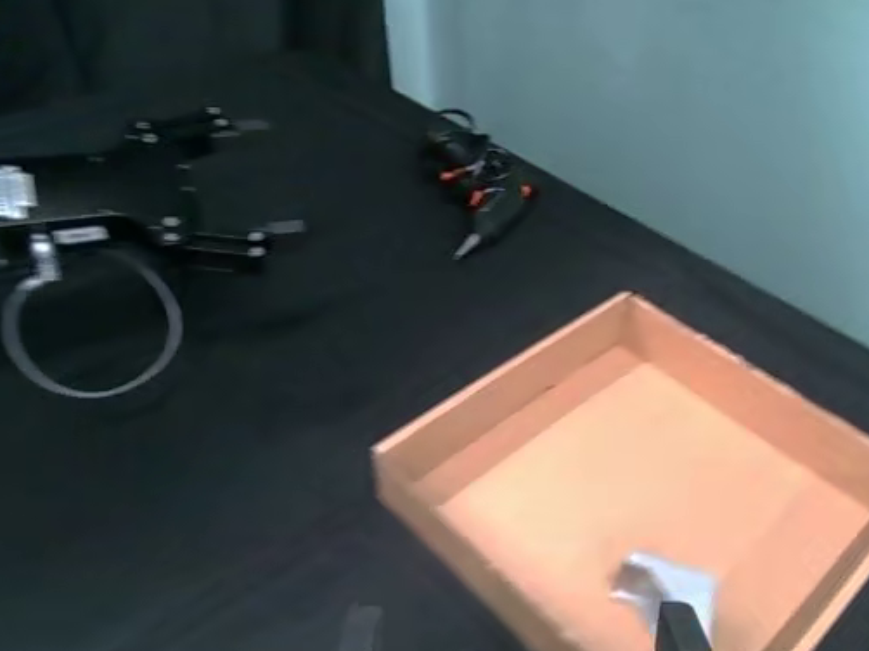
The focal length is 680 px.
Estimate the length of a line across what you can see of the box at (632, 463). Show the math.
True size ≈ 20.2 cm
Edges: (522, 353), (814, 646)
Apparent size = √((814 − 522)² + (646 − 353)²) = 414 px
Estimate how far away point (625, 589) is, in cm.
32.4
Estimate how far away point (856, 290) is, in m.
0.734
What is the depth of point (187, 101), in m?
0.691
